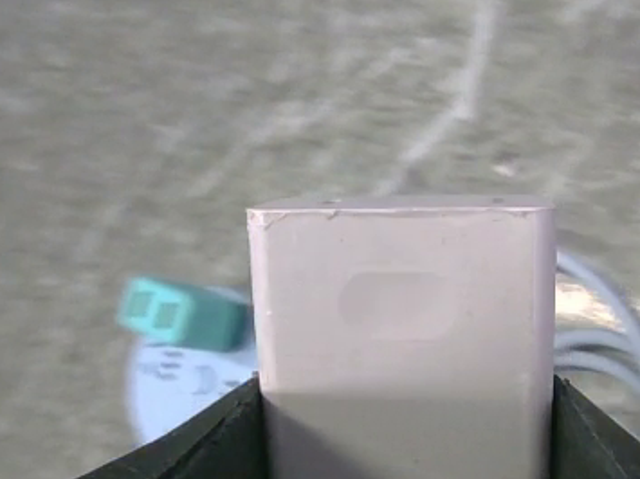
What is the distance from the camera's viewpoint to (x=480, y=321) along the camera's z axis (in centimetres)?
11.9

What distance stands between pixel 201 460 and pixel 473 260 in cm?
5.3

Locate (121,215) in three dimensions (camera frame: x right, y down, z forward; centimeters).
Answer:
(-12.5, -1.4, 48.1)

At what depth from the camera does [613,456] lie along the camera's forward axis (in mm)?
91

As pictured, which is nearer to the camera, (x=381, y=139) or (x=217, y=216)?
(x=381, y=139)

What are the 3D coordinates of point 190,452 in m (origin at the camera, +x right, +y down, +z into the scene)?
(-0.019, 0.031, 0.104)

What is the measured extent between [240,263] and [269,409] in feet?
0.95

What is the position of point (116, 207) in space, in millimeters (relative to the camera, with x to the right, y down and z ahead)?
(-129, -19, 486)

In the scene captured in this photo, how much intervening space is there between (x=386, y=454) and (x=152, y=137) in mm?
386

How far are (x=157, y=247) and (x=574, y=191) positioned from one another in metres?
0.26

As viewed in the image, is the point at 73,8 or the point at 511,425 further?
the point at 73,8

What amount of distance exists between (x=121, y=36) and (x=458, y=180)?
280 mm

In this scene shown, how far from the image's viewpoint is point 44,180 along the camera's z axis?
53.2 centimetres

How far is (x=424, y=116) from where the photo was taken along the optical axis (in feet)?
1.22

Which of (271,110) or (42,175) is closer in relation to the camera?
(271,110)

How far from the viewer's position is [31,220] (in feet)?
1.74

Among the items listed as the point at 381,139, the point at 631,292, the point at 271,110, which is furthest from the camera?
the point at 271,110

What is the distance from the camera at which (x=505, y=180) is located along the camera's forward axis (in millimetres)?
337

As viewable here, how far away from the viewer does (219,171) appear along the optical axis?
44.2 cm

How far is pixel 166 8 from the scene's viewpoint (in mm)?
497

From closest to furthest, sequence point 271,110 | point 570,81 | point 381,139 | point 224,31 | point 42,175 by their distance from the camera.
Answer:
point 570,81, point 381,139, point 271,110, point 224,31, point 42,175

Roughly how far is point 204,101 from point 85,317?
158 mm

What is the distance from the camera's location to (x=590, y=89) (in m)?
0.32
